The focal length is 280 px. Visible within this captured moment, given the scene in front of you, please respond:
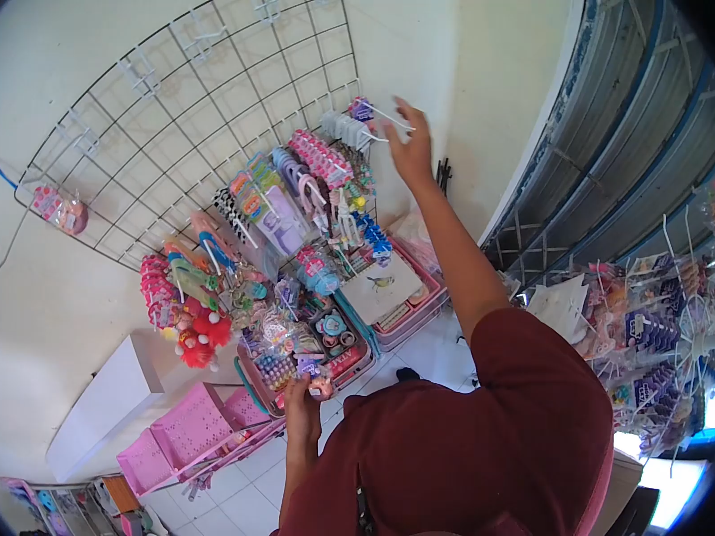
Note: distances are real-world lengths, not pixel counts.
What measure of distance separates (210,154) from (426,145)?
1.146ft

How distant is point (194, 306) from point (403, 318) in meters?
0.581

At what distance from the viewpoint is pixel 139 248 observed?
34.9 cm

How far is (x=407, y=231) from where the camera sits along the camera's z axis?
84.7 centimetres

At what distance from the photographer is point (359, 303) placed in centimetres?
78.5

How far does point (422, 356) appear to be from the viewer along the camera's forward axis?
1420 mm

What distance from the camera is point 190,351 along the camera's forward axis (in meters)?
0.383

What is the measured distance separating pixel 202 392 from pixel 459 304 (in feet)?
2.349

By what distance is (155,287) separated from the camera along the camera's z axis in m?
0.341

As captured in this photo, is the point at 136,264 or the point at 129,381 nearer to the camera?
the point at 136,264

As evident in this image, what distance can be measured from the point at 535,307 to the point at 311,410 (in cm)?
48.4

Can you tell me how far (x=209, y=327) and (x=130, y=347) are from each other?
25.4cm

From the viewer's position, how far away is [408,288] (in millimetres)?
813

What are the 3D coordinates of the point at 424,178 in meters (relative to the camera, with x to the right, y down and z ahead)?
(0.109, -0.142, 0.418)

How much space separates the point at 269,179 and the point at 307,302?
0.469 meters

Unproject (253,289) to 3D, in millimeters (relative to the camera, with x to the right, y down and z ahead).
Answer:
(-202, 42, 511)

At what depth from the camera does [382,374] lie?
135.2cm

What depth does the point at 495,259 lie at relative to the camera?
1.264 meters

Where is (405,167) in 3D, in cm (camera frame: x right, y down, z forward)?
(7.8, -16.1, 41.8)
